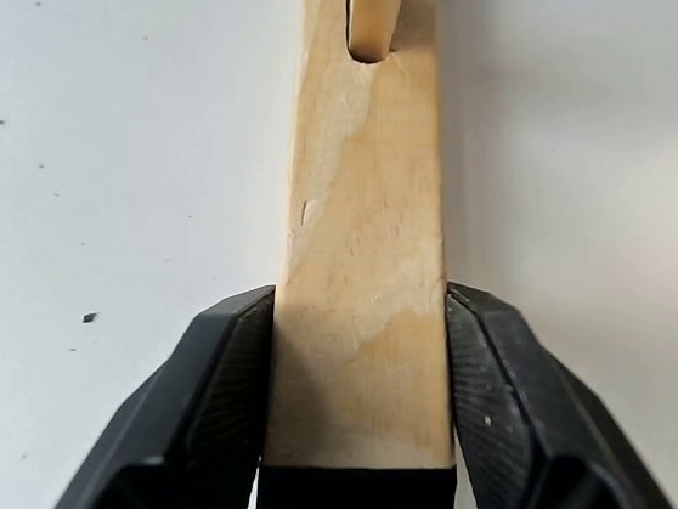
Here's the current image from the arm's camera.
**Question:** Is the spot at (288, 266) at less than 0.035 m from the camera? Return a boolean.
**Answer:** False

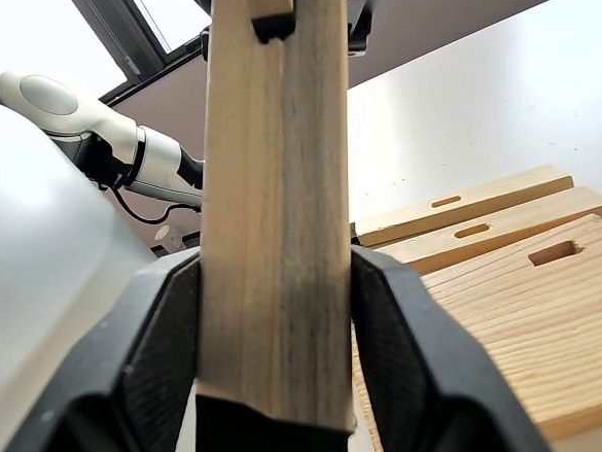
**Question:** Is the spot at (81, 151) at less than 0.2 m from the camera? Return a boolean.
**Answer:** False

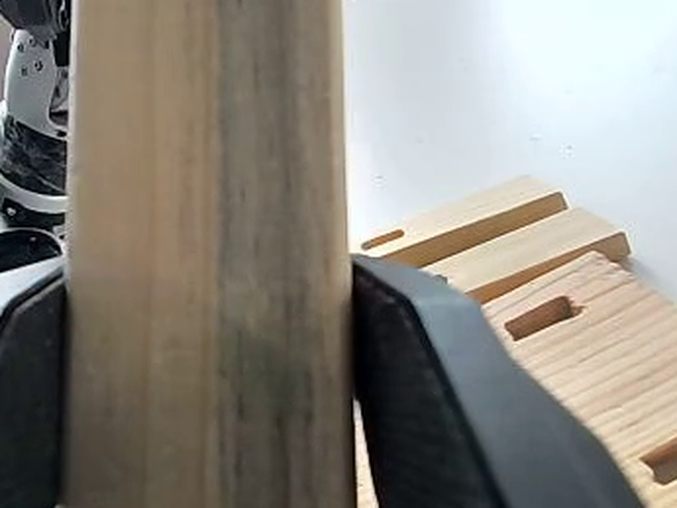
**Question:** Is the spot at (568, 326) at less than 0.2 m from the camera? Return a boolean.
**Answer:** False

